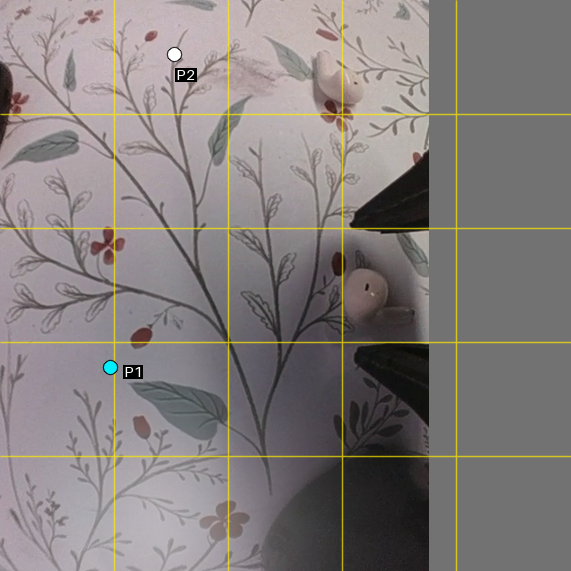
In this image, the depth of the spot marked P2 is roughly 4.3 inches.
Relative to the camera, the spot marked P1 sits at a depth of 3.9 inches.
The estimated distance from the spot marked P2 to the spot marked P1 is 5.1 inches.
